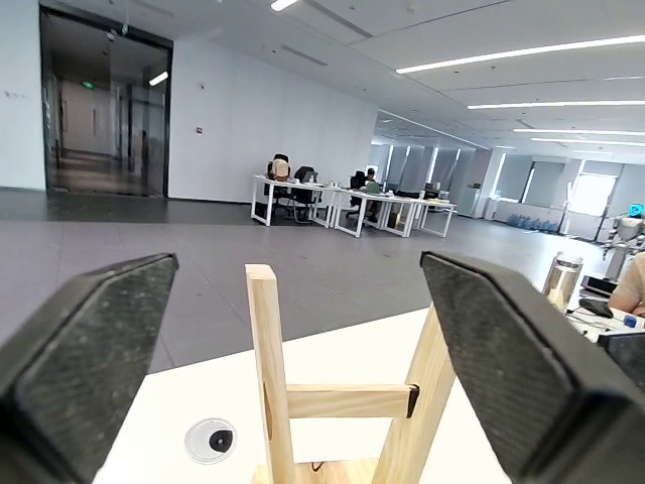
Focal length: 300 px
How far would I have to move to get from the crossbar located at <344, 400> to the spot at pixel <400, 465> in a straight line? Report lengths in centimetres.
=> 7.8 centimetres.
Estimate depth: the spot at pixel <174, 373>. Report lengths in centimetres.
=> 42.3 centimetres.
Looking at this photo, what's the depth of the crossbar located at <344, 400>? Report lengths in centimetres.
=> 18.7 centimetres.
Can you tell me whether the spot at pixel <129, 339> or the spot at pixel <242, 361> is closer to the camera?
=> The spot at pixel <129, 339>.
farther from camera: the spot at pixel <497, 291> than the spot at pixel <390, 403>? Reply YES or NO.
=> NO.
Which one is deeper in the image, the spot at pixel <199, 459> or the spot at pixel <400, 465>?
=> The spot at pixel <199, 459>.
